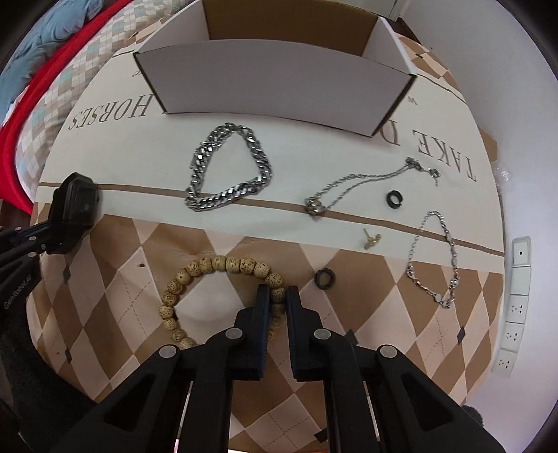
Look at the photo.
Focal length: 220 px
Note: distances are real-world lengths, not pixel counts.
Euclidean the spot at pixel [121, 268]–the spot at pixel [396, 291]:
19.6 cm.
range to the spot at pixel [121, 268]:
12.4 cm.
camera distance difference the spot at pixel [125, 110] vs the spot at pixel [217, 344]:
7.8 cm.
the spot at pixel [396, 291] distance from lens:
13.1 cm.
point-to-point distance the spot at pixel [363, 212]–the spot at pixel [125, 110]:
23.8 cm.
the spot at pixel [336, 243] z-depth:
13.4 cm.
